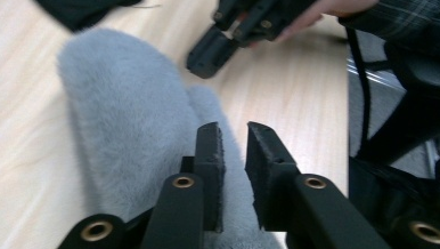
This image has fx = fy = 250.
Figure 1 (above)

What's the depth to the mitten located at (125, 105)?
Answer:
13.8 centimeters
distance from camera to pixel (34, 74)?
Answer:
20.8 centimeters
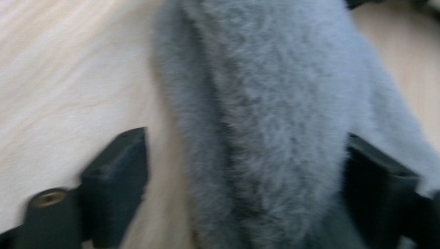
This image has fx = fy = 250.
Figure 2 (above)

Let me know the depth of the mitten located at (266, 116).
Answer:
8.3 centimeters
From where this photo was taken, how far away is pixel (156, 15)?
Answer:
13.7 centimeters
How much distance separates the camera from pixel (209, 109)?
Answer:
9.8 centimeters
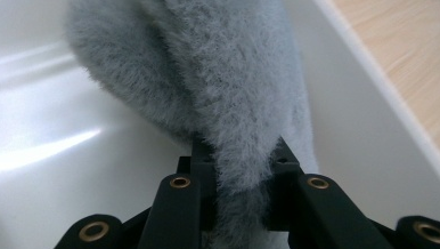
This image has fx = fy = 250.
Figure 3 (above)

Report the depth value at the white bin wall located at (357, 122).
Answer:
24.8 centimeters
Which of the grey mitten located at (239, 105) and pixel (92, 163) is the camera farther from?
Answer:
Pixel (92, 163)
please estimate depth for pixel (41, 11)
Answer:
14.8 centimeters
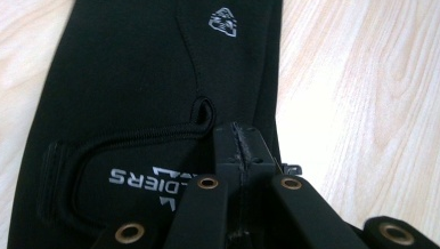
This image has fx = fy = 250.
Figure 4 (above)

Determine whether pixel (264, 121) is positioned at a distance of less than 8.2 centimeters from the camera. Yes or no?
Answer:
No
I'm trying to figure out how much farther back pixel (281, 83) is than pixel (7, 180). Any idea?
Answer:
4.4 centimeters
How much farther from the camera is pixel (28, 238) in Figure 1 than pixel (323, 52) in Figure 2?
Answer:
6.4 centimeters
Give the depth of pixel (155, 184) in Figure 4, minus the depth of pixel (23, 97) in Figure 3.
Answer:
-6.3 centimeters
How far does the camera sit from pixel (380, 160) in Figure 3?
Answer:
24.5 centimeters
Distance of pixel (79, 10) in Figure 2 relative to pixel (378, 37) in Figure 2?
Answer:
22.2 centimeters
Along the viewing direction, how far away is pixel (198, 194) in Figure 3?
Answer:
6.7 centimeters
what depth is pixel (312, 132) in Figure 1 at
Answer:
24.4 centimeters
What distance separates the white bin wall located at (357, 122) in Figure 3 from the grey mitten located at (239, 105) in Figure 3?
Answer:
20.8 centimeters
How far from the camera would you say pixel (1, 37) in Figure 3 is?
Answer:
14.6 centimeters
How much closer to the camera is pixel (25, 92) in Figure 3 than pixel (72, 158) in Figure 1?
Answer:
2.7 centimeters
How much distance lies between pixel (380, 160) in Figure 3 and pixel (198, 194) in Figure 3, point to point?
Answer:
24.1 centimeters
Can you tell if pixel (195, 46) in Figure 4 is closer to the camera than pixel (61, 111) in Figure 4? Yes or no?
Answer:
No
